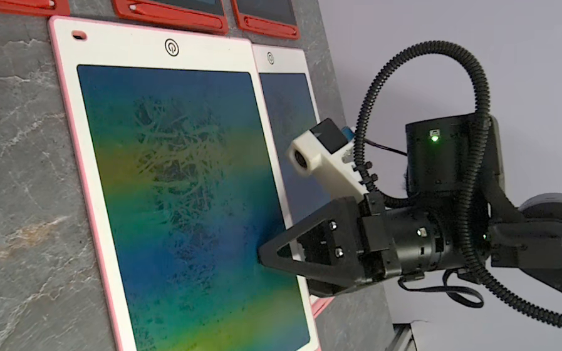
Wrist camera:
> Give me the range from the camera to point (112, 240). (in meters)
0.256 meters
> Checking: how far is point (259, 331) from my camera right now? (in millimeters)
370 millimeters
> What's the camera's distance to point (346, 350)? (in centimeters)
52.2 centimeters
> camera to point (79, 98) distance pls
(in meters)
0.257 meters
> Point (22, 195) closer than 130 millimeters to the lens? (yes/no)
no
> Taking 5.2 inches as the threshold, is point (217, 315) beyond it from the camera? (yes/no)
yes
